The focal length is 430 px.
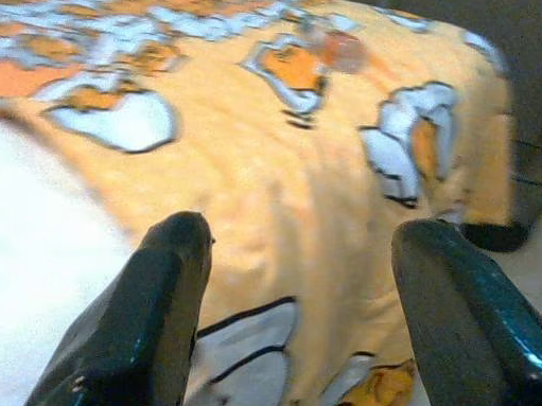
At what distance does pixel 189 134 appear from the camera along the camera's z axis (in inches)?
16.76

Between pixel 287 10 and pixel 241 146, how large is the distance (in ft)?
1.800

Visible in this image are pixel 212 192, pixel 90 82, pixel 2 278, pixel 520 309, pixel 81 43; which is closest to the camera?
pixel 520 309

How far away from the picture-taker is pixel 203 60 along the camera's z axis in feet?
1.946

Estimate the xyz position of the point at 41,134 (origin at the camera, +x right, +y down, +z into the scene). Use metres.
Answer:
(-0.217, -0.065, 0.409)

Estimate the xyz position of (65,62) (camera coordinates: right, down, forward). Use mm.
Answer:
(-283, -194, 596)

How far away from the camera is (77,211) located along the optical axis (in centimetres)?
34.8

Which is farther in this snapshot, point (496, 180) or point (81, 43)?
point (496, 180)

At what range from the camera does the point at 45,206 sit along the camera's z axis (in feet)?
1.152

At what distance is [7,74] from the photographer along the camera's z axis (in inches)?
21.65

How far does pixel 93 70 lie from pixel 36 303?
1.213 ft

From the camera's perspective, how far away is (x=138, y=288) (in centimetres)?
6.9

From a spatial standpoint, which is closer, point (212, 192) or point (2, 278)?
point (2, 278)

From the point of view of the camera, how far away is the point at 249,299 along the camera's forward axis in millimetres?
338

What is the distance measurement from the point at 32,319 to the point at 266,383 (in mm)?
202

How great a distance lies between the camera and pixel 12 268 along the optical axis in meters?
0.299

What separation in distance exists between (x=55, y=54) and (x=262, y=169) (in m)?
0.420

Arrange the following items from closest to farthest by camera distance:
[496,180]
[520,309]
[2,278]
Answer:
[520,309] < [2,278] < [496,180]

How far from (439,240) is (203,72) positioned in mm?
502

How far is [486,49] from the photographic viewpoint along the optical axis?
787 millimetres

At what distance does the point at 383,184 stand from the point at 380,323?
0.167m

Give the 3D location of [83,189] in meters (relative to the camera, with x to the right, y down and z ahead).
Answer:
(-0.160, -0.012, 0.369)

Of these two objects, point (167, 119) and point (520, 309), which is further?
point (167, 119)
